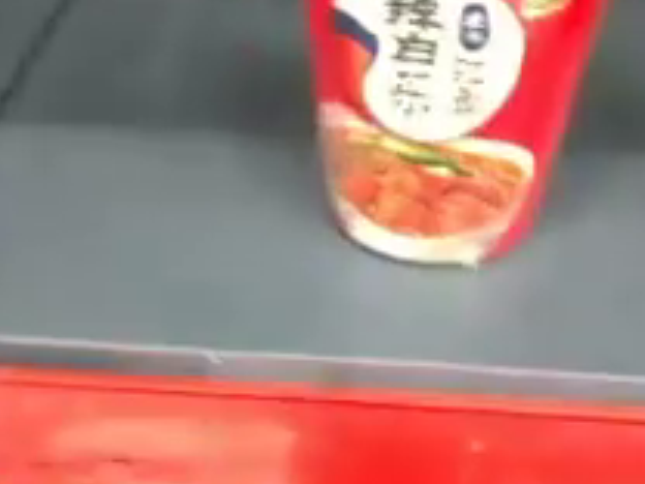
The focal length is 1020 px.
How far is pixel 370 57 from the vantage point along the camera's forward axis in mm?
300

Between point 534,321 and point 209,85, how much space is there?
0.18 m

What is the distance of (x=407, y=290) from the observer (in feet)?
1.06

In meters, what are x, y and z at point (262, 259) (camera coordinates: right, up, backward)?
(-0.020, -0.006, -0.333)

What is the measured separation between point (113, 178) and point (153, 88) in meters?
0.07

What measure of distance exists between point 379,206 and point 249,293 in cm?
5.0

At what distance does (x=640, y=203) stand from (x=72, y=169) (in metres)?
0.20

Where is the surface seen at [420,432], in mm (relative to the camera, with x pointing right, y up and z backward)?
(27, -53, -285)

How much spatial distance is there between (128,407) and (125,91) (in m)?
0.17

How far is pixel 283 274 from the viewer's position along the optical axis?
0.33 meters

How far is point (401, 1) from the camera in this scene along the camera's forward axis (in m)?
0.28

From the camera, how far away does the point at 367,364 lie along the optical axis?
0.30 m

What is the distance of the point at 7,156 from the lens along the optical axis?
37.5 cm

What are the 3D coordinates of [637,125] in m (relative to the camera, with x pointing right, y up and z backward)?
(0.126, 0.046, -0.420)

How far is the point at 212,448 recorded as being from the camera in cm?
28.5

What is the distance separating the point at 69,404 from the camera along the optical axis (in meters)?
0.28

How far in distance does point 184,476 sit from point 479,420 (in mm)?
84

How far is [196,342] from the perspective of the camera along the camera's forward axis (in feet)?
0.98
